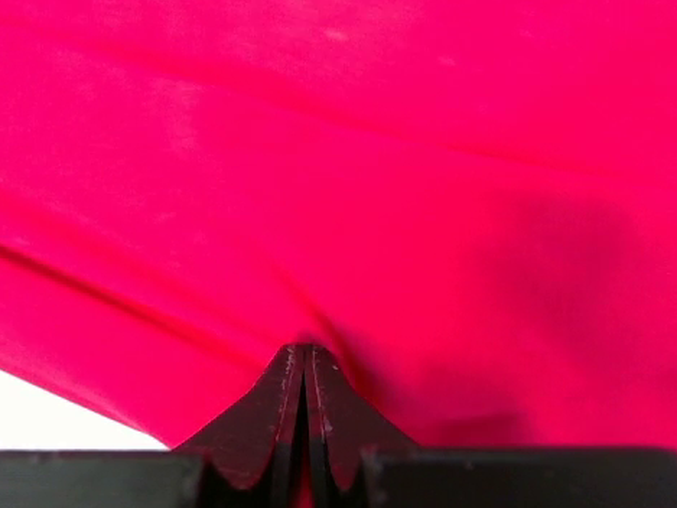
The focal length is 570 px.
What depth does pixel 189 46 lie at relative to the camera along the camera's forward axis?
0.480 ft

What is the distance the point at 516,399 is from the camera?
0.458ft

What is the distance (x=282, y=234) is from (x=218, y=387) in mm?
44

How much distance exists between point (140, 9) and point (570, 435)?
0.501 feet

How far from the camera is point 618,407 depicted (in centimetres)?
13.8

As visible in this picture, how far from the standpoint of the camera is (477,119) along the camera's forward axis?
0.449ft

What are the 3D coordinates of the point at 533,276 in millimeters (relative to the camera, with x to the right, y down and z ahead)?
(46, 5, 138)

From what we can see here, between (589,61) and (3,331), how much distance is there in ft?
0.538

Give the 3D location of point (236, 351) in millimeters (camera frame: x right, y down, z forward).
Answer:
(-27, 26, 147)

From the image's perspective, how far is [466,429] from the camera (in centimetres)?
14.2

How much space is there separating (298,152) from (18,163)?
0.255 feet

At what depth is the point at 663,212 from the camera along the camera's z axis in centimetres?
13.3

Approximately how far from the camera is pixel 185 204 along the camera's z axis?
0.146 m

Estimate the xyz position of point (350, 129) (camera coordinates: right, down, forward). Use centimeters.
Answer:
(0.3, -3.0, 14.1)

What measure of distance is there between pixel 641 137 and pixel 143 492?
0.135 meters

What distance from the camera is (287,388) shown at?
0.349 ft

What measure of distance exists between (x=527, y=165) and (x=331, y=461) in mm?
91

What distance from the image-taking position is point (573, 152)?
0.135 metres
